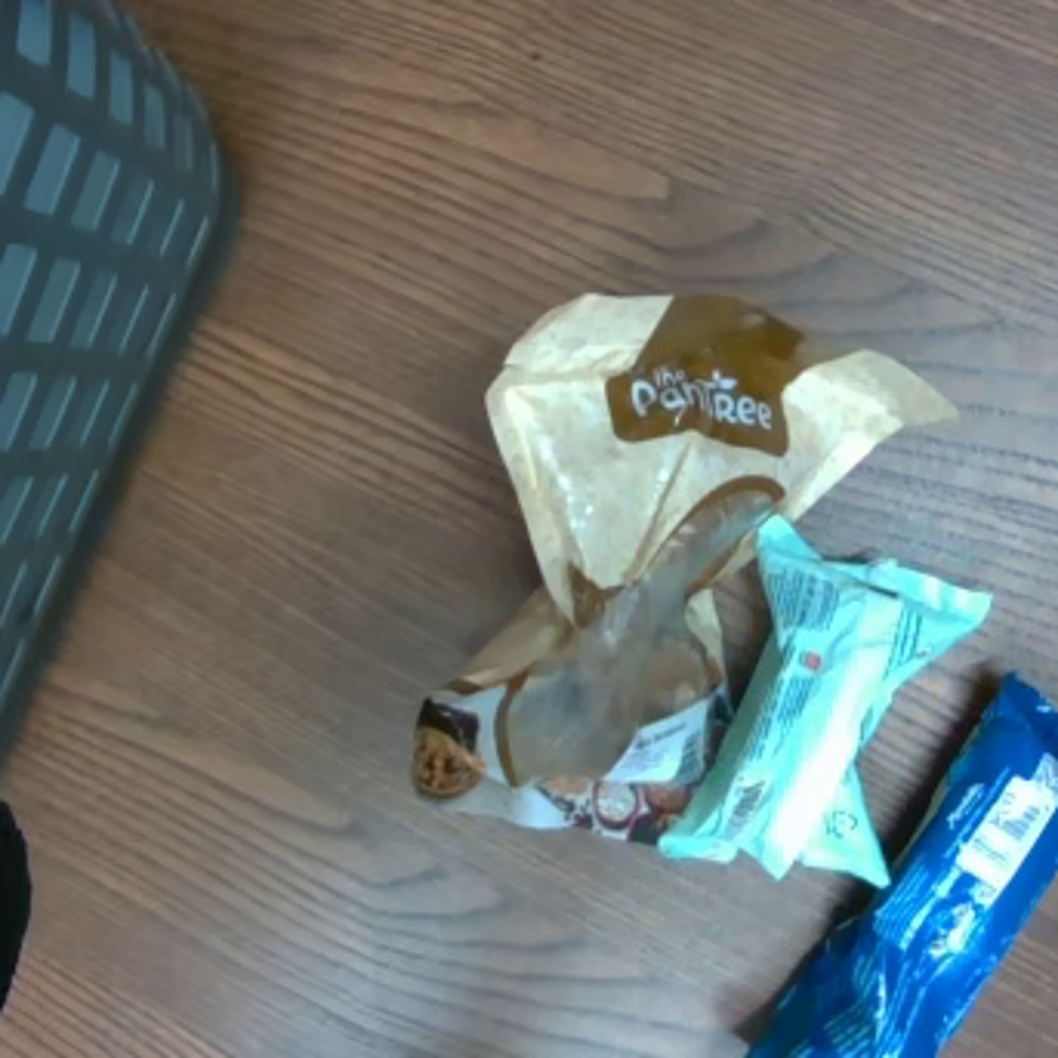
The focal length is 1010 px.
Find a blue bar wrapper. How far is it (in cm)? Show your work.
Position in the image: (883, 994)
Edges: (899, 866), (1008, 942)
Size in pixels = √((1008 - 899)² + (942 - 866)²) = 133 px
Physical size ≈ 4.3 cm
Depth = focal length · physical size / size in pixels = 1010 · 4.3 / 133 = 32.7 cm
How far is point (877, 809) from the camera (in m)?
0.38
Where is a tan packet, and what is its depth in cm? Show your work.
Position in the image: (683, 421)
Edges: (445, 801), (774, 319)
Size in pixels = √((774 - 445)² + (801 - 319)²) = 584 px
Physical size ≈ 18.6 cm
Depth = focal length · physical size / size in pixels = 1010 · 18.6 / 584 = 32.2 cm
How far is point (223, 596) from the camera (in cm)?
41.7
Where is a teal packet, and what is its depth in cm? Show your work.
Position in the image: (868, 615)
Edges: (765, 867), (876, 563)
Size in pixels = √((876 - 765)² + (867 - 563)²) = 324 px
Physical size ≈ 11.2 cm
Depth = focal length · physical size / size in pixels = 1010 · 11.2 / 324 = 34.9 cm
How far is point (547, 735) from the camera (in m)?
0.33
